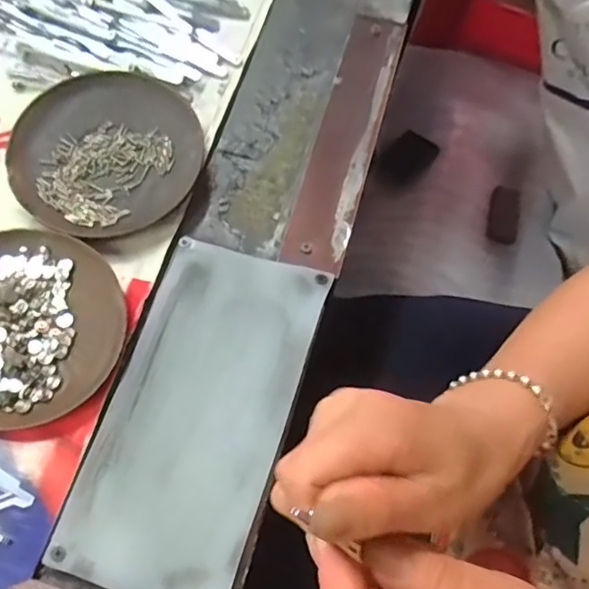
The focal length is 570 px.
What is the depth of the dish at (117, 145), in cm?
35.7
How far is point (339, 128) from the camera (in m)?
0.37
